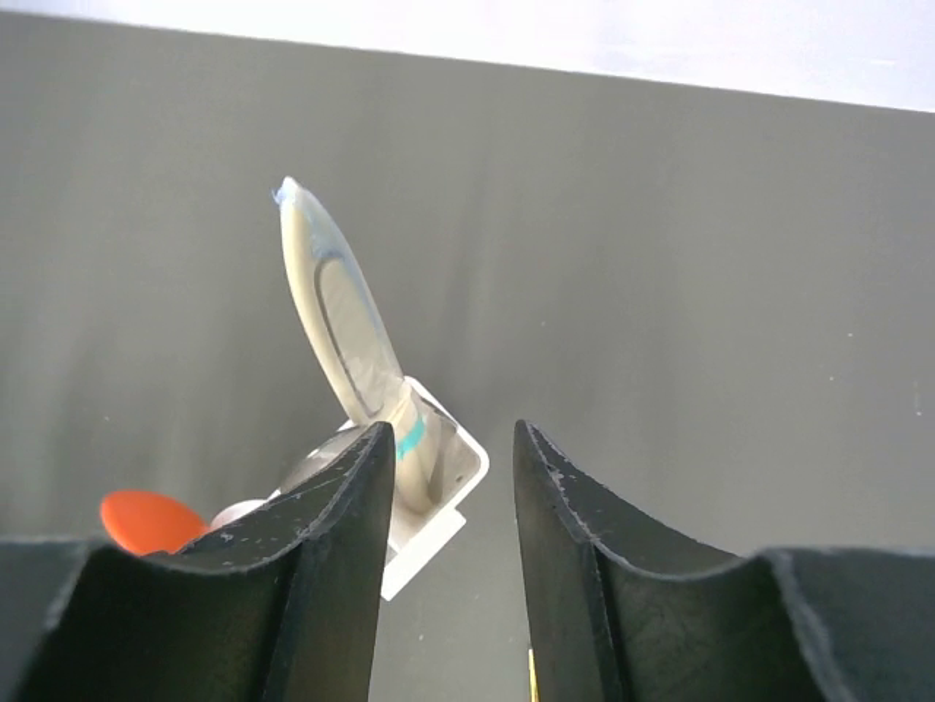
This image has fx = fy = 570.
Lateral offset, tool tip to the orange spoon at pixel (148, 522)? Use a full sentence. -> Compared with the fingertips, the orange spoon at pixel (148, 522) sits off to the side by 94 millimetres left.
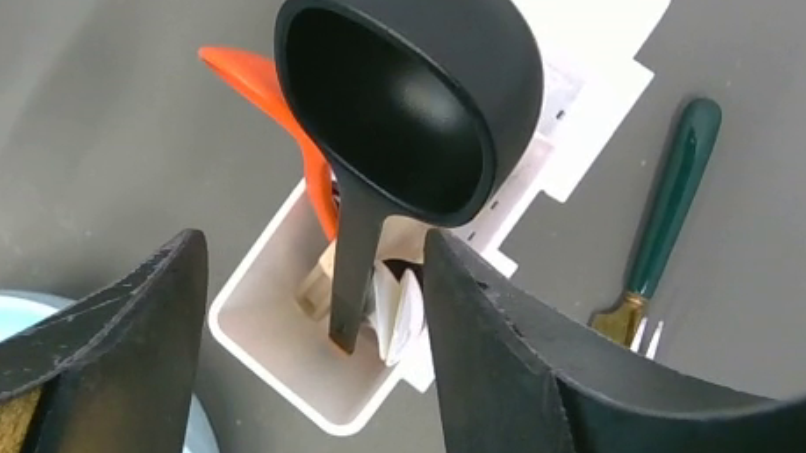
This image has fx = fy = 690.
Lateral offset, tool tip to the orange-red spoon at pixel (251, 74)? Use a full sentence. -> Compared with the fingertips, the orange-red spoon at pixel (251, 74) sits off to the side by 14 millimetres left.
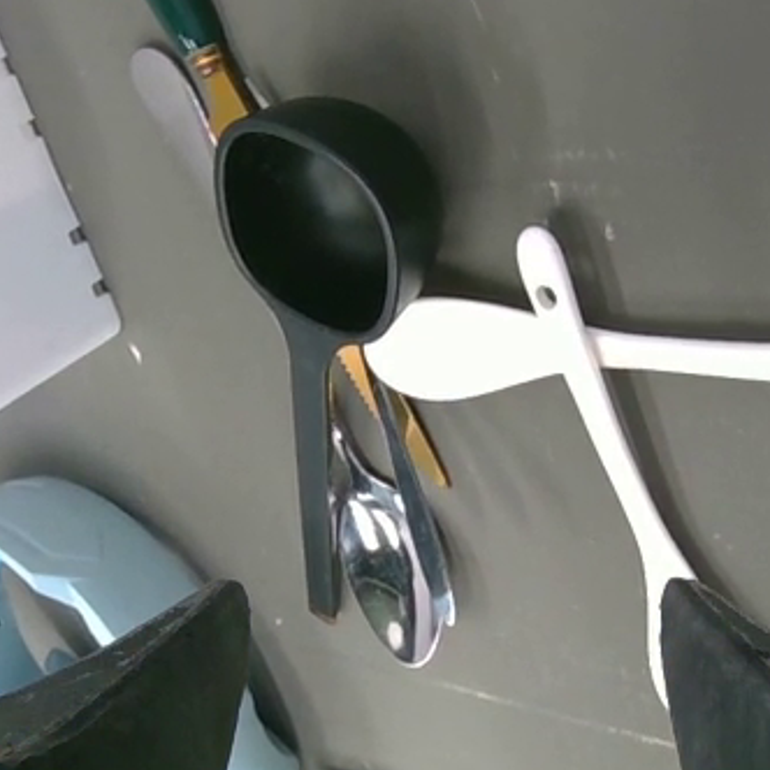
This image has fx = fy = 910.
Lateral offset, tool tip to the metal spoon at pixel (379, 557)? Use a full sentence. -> Compared with the fingertips, the metal spoon at pixel (379, 557) sits off to the side by 22 millimetres left.
